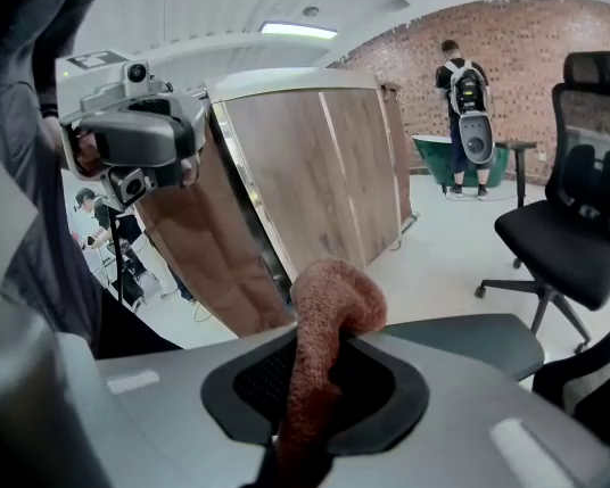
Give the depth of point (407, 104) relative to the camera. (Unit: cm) Around 191.3 cm
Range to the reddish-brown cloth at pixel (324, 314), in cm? Around 9.5 cm
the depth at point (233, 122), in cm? Around 39.1 cm
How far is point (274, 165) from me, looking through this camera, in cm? Around 49.0 cm
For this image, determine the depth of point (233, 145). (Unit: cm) Around 41.3 cm
